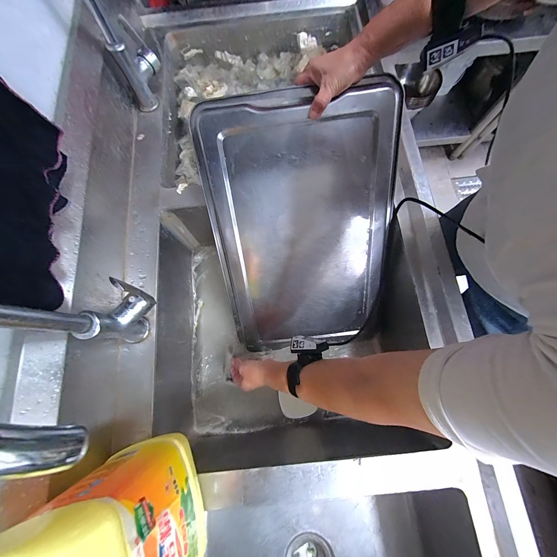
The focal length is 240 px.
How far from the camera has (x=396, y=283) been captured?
561 millimetres

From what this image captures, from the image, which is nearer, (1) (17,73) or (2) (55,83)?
(1) (17,73)

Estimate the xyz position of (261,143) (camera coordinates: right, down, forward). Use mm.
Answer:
(-30, -245, 433)

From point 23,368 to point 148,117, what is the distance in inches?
24.19

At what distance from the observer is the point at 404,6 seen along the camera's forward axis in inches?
12.74

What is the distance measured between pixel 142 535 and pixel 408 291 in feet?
1.967

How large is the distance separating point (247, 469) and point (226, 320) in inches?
14.44

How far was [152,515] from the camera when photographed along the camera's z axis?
0.887 ft

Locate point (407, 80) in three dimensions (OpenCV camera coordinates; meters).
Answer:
(0.683, -1.046, 1.261)

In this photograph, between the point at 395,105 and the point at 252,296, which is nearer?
the point at 395,105

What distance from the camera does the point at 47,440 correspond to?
0.136 meters

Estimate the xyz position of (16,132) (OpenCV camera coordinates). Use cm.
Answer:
(-32.8, -18.3, 29.9)

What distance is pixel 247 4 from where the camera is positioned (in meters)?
0.684

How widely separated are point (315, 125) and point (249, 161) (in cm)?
13.1

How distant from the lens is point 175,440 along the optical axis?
0.396 metres

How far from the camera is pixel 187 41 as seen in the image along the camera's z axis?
0.716m

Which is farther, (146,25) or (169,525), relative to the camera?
(146,25)

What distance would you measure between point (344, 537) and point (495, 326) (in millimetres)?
609

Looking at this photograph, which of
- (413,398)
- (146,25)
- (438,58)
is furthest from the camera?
(146,25)

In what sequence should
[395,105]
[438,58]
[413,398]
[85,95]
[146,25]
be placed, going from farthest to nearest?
1. [146,25]
2. [85,95]
3. [395,105]
4. [438,58]
5. [413,398]

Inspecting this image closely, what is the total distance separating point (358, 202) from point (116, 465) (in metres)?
0.565

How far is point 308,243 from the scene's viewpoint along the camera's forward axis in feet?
1.664

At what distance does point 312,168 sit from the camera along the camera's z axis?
0.450 m
